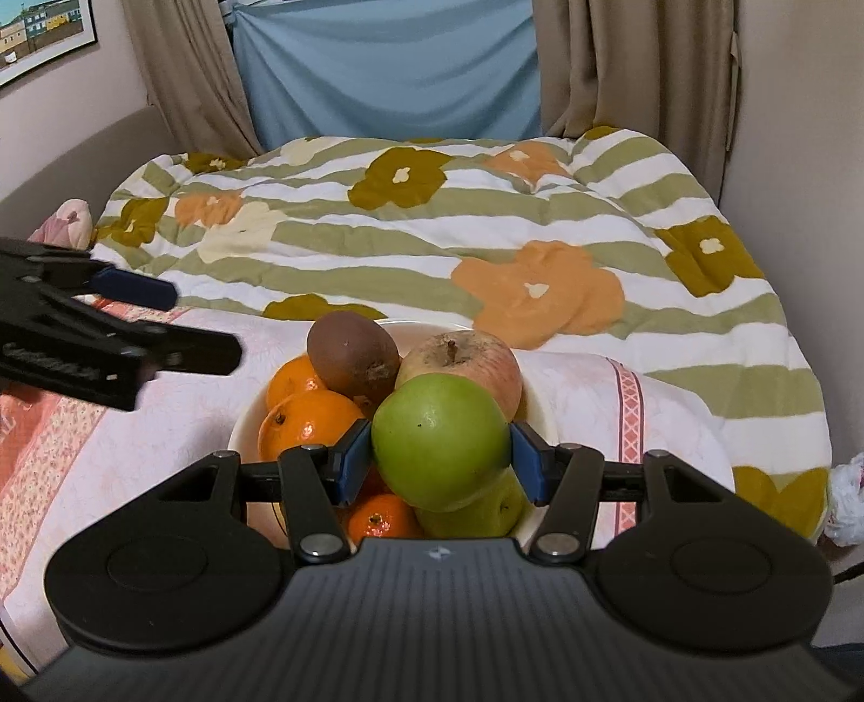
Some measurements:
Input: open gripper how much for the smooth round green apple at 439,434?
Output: ~44 millimeters
